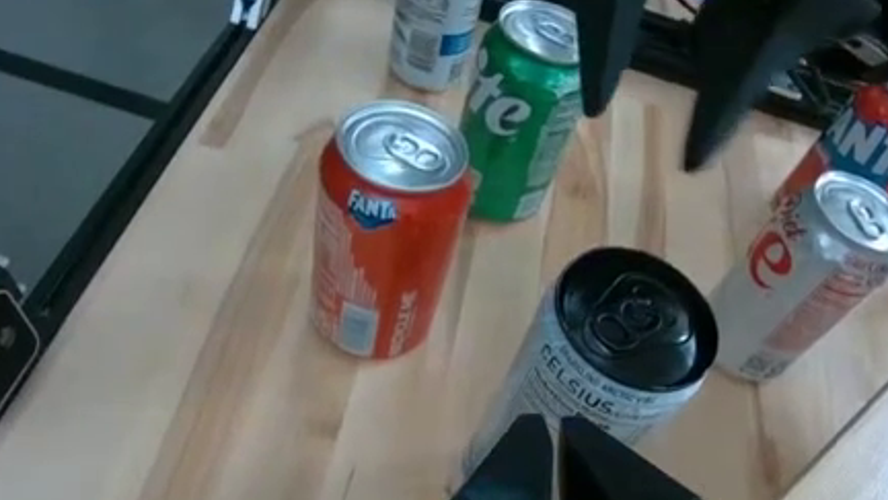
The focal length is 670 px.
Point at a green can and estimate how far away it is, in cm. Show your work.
Position in the image: (523, 97)
Edge pixels: (468, 98), (574, 125)
Apparent size = √((574 - 468)² + (125 - 98)²) = 109 px
Real size ≈ 6.0 cm
Depth = focal length · real size / apparent size = 670 · 6.0 / 109 = 36.9 cm
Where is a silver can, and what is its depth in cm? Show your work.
Position in the image: (825, 252)
Edge pixels: (761, 233), (839, 320)
Apparent size = √((839 - 761)² + (320 - 233)²) = 117 px
Real size ≈ 6.2 cm
Depth = focal length · real size / apparent size = 670 · 6.2 / 117 = 35.5 cm
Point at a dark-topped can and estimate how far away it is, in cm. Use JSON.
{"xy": [615, 354], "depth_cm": 19.8}
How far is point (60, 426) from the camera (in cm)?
29.3
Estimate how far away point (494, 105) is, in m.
0.36
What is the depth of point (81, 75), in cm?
156.7
